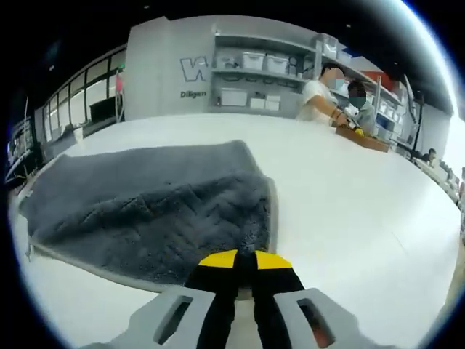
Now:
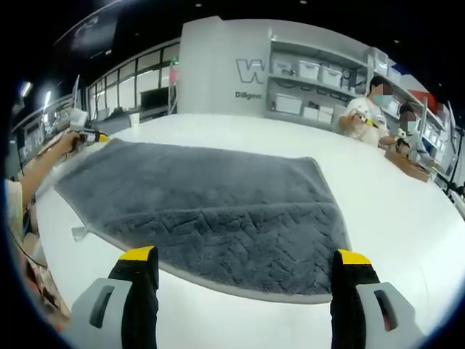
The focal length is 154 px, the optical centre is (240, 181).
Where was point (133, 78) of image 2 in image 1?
[82, 91]
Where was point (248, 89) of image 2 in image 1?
[193, 88]
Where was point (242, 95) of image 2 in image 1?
[187, 94]
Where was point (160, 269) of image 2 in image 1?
[73, 265]
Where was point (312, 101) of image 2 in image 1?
[258, 91]
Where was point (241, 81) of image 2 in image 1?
[186, 81]
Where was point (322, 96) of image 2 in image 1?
[268, 85]
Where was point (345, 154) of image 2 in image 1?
[286, 131]
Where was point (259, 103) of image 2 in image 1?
[205, 100]
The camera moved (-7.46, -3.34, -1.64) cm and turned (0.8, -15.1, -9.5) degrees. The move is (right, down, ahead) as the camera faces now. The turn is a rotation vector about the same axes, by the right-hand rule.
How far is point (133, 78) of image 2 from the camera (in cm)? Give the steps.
Match in image 1: (82, 91)
Lens distortion: too large to triangulate
Estimated depth ~ 294.3 cm
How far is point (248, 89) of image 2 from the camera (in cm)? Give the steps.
Match in image 1: (193, 88)
Lens distortion: too large to triangulate
Estimated depth ~ 233.5 cm
